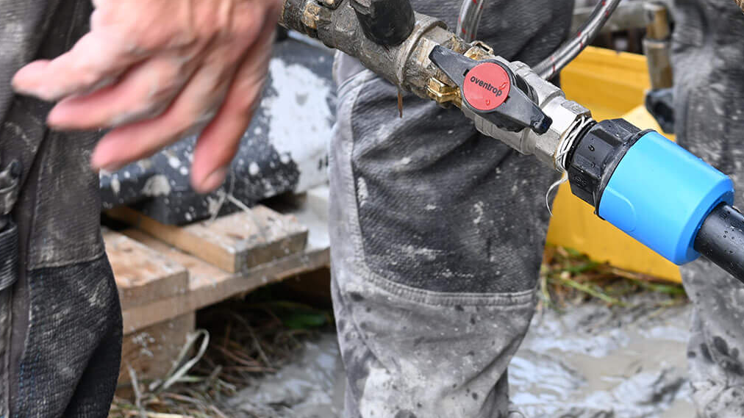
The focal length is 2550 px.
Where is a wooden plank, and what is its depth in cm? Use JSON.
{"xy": [215, 283], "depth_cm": 201.4}
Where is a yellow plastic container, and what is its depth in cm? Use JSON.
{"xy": [606, 103], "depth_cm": 227.2}
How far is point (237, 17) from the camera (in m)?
1.31
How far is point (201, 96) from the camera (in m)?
1.32
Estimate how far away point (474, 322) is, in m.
1.69
